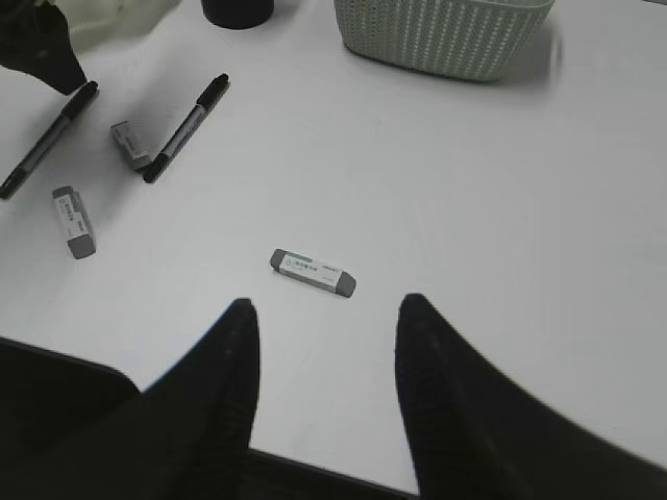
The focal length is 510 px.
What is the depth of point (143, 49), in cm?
49.5
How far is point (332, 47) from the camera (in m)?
0.51
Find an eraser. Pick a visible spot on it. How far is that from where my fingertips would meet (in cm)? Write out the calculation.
Where the fingertips would meet: pixel (330, 337), depth ≈ 12.1 cm
Eraser: pixel (314, 271), depth ≈ 35.8 cm
Forward = object depth - fingertip depth = 35.8 - 12.1 = 23.7 cm
Right of the fingertips ≈ -1.4 cm
Down from the fingertips ≈ 0.3 cm
Straight-line distance = sqrt(forward^2 + right^2 + down^2) = sqrt(23.7^2 + (-1.4)^2 + 0.3^2) = 23.7 cm
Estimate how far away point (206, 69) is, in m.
0.48
